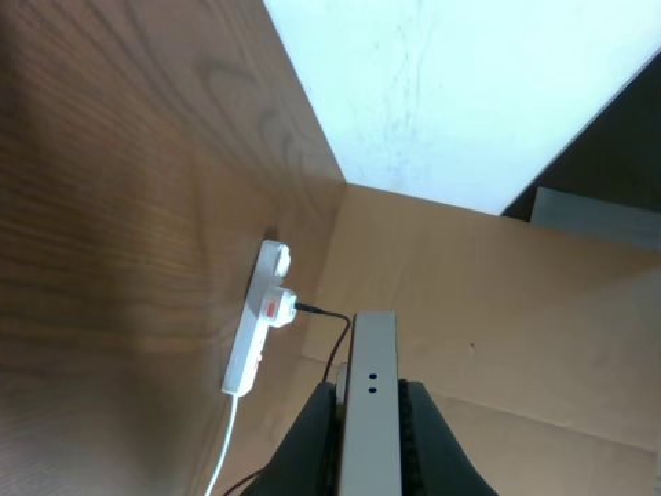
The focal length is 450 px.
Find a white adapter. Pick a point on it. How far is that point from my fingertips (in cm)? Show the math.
Where the fingertips would meet: pixel (366, 406), depth ≈ 9.5 cm
White adapter: pixel (267, 310), depth ≈ 57.6 cm
Forward = object depth - fingertip depth = 57.6 - 9.5 = 48.1 cm
Right of the fingertips ≈ -13.2 cm
Down from the fingertips ≈ 4.7 cm
Total distance = sqrt(forward^2 + right^2 + down^2) = sqrt(48.1^2 + (-13.2)^2 + 4.7^2) = 50.1 cm
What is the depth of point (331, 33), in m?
0.468
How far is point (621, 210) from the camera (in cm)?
102.6
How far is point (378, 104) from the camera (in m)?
0.595
